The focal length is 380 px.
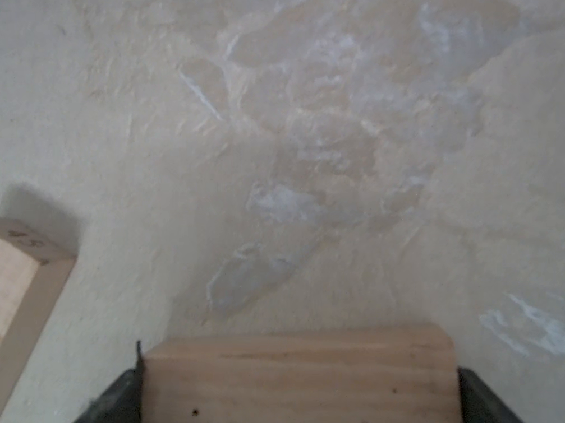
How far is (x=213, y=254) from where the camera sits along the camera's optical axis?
110 millimetres

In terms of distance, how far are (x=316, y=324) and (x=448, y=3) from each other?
0.093m

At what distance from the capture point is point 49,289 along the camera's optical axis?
112mm

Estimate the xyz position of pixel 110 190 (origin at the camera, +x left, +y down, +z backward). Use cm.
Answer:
(5.1, -0.6, -11.5)

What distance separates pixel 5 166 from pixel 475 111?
0.463 ft

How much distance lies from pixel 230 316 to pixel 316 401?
3.2 cm

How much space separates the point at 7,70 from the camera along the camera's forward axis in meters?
0.122

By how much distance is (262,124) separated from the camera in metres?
0.110

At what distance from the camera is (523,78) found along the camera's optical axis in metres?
0.100

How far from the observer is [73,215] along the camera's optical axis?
0.117 m

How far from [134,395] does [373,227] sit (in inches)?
2.78

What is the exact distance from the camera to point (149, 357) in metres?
0.097

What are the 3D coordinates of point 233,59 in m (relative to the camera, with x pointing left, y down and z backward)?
(0.014, -0.043, -0.112)

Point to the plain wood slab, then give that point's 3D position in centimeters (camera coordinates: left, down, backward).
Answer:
[300, 409], at (-0.4, 4.2, -9.0)

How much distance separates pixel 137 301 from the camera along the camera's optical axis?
11.3 cm
